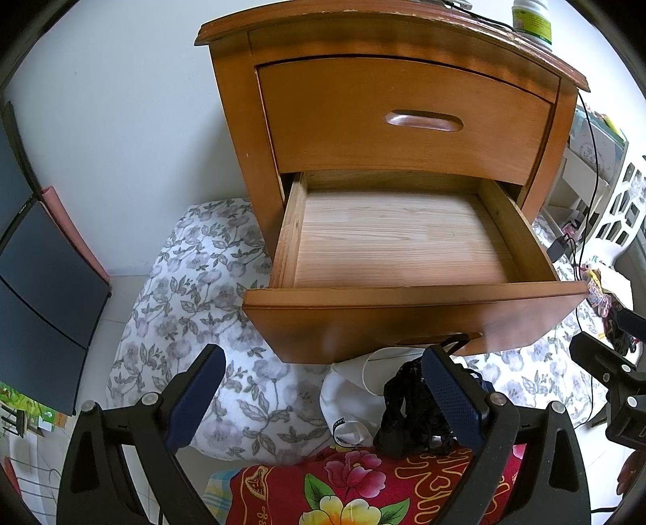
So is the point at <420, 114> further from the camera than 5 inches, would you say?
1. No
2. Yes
2
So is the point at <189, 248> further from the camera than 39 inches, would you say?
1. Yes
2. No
2
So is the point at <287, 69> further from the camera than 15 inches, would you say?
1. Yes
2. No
2
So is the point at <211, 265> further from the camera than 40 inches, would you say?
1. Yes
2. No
2
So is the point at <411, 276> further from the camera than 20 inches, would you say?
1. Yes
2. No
2
